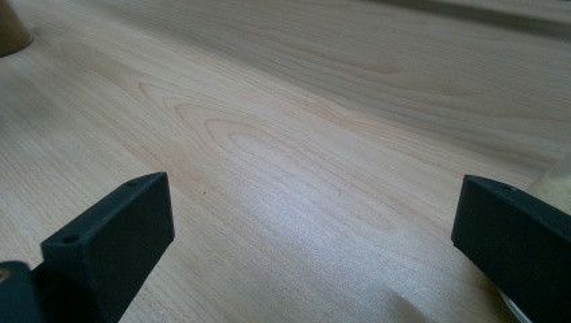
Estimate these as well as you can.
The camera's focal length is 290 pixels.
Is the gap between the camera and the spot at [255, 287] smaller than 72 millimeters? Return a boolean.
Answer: false
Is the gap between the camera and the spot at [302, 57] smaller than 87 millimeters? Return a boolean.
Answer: false
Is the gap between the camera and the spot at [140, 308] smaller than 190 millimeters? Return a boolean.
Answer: true
